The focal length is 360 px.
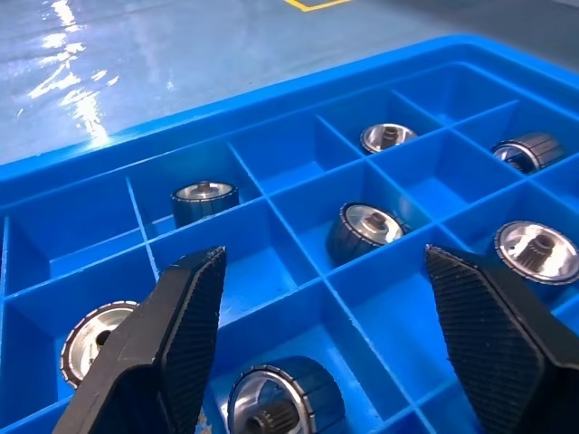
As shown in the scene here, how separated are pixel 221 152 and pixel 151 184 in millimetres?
39

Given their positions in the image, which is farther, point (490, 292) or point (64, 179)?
point (64, 179)

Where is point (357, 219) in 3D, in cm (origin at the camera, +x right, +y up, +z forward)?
(3.5, -0.1, 17.0)

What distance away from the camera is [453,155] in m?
0.195

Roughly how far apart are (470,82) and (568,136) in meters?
0.065

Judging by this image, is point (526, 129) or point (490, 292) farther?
point (526, 129)

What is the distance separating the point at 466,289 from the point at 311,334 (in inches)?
3.35

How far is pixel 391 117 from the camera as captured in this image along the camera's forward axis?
223 mm

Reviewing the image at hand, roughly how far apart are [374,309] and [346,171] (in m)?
0.068

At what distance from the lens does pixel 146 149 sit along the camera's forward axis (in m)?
0.166

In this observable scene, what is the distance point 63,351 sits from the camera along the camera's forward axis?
0.404 feet

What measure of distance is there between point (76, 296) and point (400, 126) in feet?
0.606

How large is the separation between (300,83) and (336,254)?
0.094 m

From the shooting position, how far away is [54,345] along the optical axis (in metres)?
0.149

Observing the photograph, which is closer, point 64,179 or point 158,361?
point 158,361

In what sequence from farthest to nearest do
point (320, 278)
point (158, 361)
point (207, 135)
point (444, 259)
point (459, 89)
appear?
point (459, 89)
point (207, 135)
point (320, 278)
point (444, 259)
point (158, 361)

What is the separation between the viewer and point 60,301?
0.460 ft

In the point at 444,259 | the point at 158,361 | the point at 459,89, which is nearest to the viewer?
the point at 158,361

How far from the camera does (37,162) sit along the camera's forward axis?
0.154 metres

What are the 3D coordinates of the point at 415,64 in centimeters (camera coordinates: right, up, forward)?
(7.9, 9.2, 21.2)

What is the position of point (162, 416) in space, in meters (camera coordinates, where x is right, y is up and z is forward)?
(-0.022, -0.035, 0.062)

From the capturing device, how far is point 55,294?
137 mm

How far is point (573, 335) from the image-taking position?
6.2 cm
